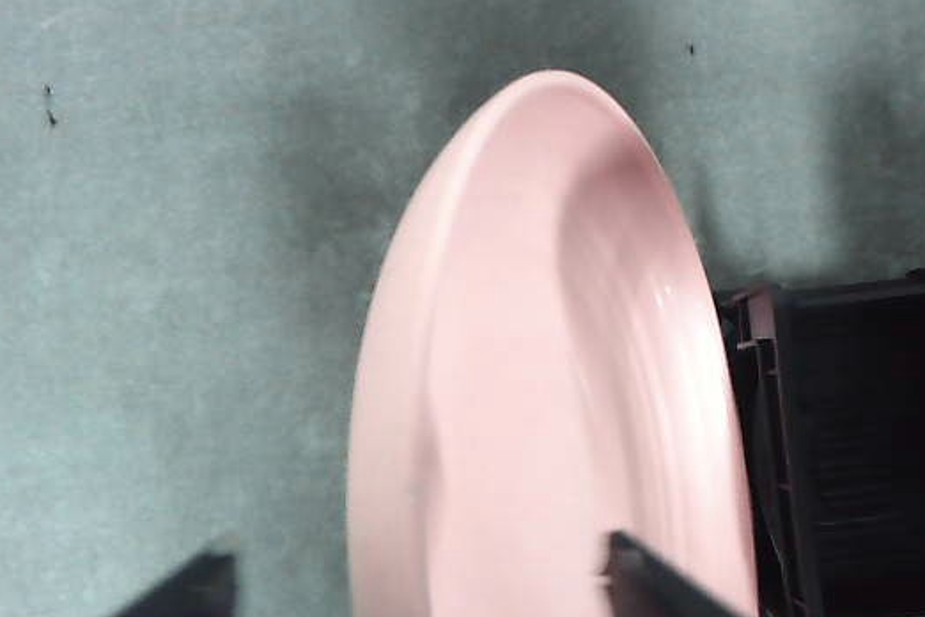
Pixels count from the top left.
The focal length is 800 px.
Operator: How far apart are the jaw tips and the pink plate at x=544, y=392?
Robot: Approximately 10.1 centimeters.
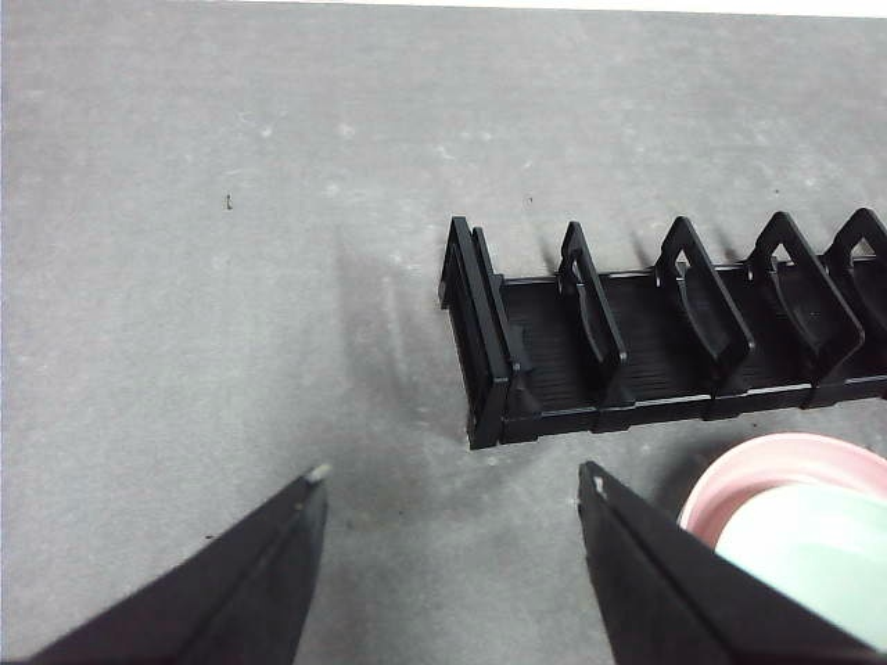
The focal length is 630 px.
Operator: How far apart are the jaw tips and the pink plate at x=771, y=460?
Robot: Approximately 31.3 centimeters.
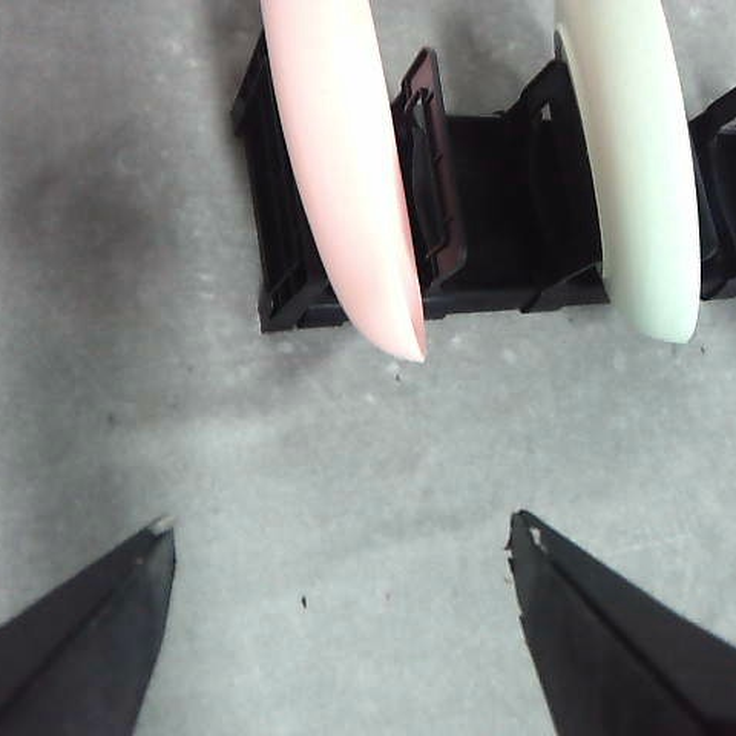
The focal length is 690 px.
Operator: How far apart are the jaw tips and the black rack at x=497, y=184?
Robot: Approximately 33.0 centimeters.
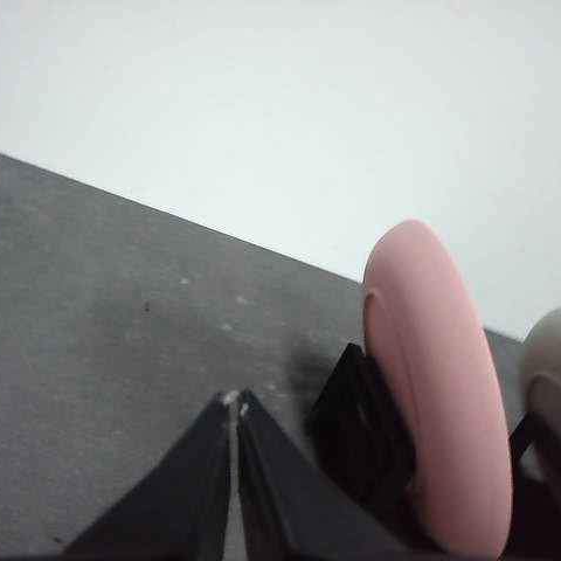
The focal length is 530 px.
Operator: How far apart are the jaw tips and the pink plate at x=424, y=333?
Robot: Approximately 17.0 centimeters.
